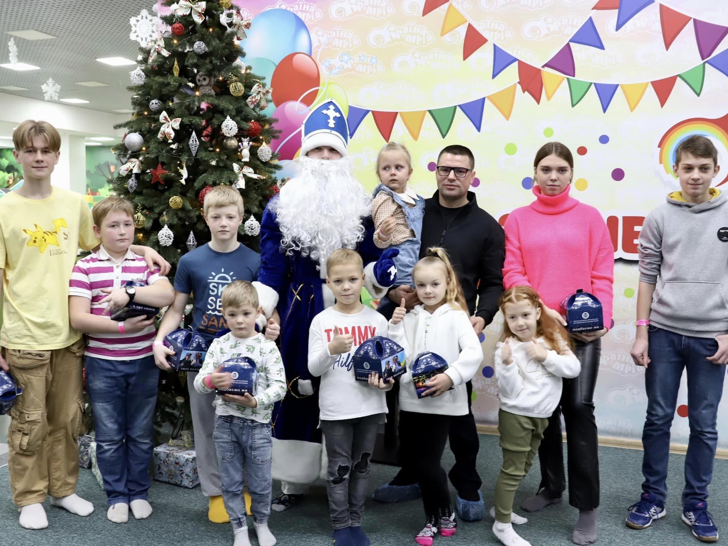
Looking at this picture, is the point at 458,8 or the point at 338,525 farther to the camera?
the point at 458,8

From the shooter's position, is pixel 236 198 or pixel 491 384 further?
pixel 491 384

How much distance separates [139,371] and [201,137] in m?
1.46

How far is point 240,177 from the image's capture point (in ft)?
11.8

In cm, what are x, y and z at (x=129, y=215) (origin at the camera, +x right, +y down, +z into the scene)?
(-115, -28, 295)

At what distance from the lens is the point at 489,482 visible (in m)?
3.52

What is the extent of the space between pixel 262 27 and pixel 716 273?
138 inches

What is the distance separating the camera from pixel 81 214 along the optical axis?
3043 mm

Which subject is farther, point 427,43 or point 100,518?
point 427,43

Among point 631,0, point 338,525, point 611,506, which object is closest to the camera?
point 338,525

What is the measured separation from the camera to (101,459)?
9.87 ft

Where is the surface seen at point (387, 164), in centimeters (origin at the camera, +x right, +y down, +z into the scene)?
(12, -56, 311)

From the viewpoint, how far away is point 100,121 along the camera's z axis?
1609 centimetres

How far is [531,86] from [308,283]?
2282 mm

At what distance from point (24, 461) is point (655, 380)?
3.09m

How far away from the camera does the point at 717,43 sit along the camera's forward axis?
3.84m

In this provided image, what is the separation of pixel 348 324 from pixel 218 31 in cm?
215

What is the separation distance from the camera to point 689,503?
2.97m

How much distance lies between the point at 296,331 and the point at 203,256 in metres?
0.59

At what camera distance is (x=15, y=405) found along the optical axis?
286 cm

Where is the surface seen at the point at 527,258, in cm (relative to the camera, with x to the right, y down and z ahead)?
(78, -7, 291)

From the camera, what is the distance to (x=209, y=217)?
288 centimetres

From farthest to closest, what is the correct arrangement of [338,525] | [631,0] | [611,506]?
[631,0]
[611,506]
[338,525]
